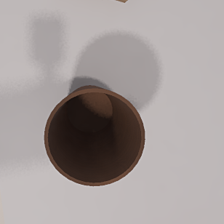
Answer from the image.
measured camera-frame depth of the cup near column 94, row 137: 36.6 cm
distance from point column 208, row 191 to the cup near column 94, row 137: 14.8 cm
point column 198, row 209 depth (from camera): 41.3 cm
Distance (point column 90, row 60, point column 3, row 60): 9.4 cm
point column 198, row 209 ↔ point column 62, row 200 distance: 15.5 cm
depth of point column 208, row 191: 40.9 cm
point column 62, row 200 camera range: 39.6 cm
